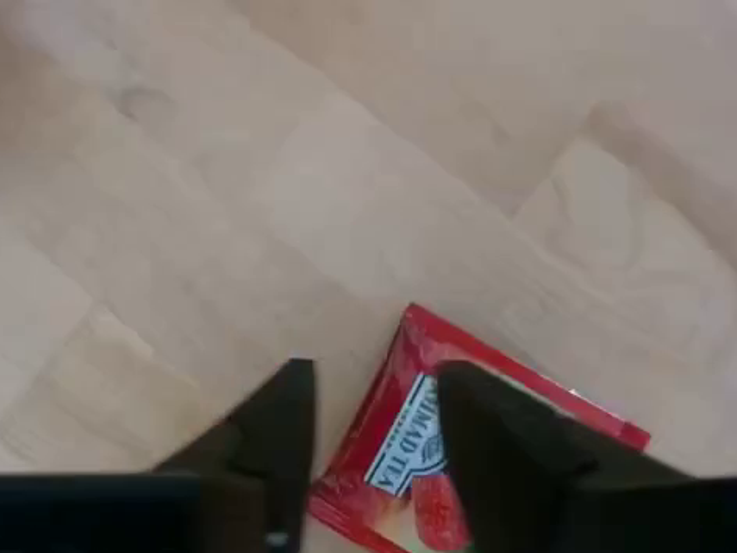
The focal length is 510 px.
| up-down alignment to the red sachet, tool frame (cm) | down by 4.8 |
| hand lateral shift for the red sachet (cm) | right by 0.5 |
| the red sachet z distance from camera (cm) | 13.7 |
